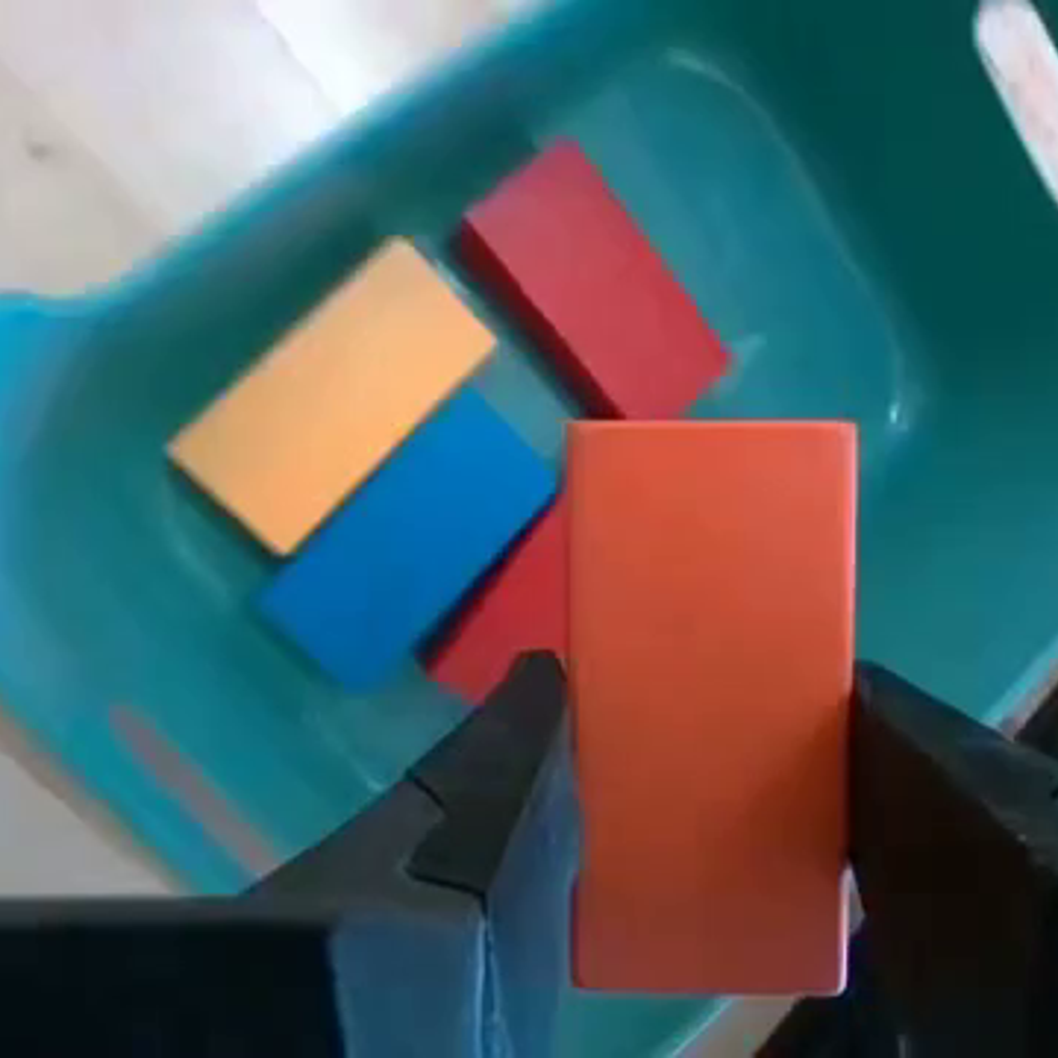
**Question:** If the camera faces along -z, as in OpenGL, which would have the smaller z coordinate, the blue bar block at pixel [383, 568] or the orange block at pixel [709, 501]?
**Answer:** The blue bar block

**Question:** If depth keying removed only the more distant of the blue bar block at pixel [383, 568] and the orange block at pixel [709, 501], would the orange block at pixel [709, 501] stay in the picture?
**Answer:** Yes

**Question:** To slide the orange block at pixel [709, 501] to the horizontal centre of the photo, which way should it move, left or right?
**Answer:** Left

